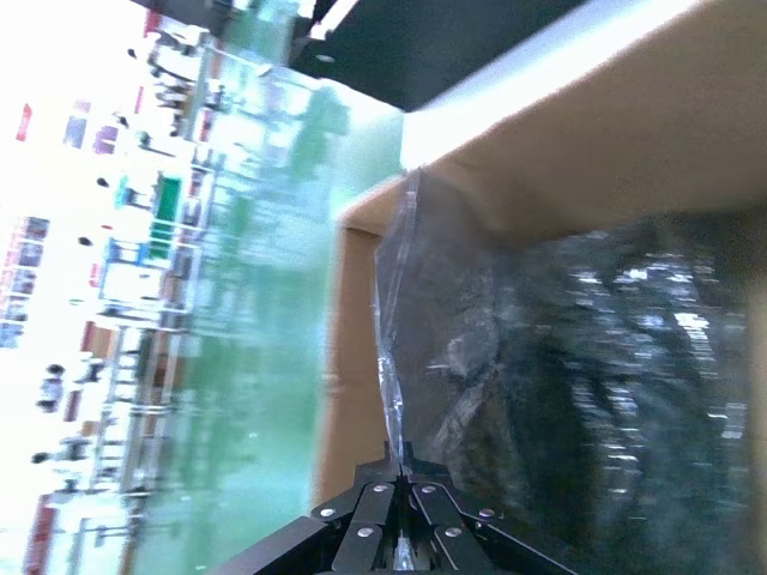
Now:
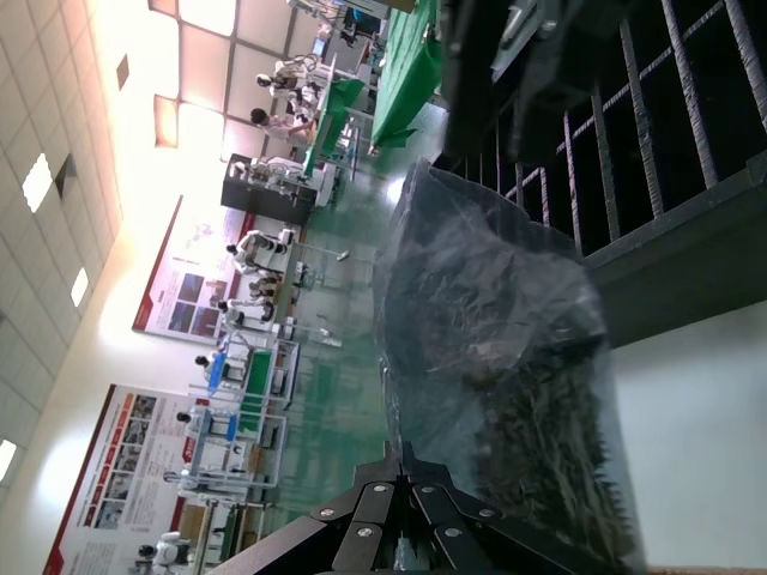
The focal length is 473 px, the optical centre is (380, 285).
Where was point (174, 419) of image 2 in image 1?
[73, 243]
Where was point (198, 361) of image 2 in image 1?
[98, 182]
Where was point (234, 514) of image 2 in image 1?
[146, 337]
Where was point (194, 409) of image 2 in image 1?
[97, 234]
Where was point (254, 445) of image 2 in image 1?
[166, 273]
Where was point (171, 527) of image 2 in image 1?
[83, 348]
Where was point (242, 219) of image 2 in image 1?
[144, 18]
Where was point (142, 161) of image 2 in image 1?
out of view
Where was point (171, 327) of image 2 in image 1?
[65, 142]
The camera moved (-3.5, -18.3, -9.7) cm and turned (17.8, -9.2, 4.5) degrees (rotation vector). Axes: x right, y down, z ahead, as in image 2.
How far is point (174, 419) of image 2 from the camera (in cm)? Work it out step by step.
Match in image 1: (73, 243)
Lens distortion: small
With the camera's turn undone = (73, 243) rotated by (-17.8, 9.2, -4.5) degrees = (169, 410)
Disparity in y = 410 - 419 = -9 px, too small to triangulate
Estimated depth: about 710.2 cm
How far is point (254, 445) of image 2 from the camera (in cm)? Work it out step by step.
Match in image 1: (166, 273)
Lens distortion: small
With the camera's turn undone = (166, 273) rotated by (-17.8, 9.2, -4.5) degrees = (250, 434)
Disparity in y = 434 - 445 = -11 px
Pixels from centre = 434 - 285 = 149 px
Depth = (focal length * move down - pixels from centre * move ahead) / disparity = (473 * (-18.3) - 149 * (-9.7)) / (-11) = (-8655.9 - (-1445.3)) / (-11) = -7210.6 / (-11) = 655.5 cm
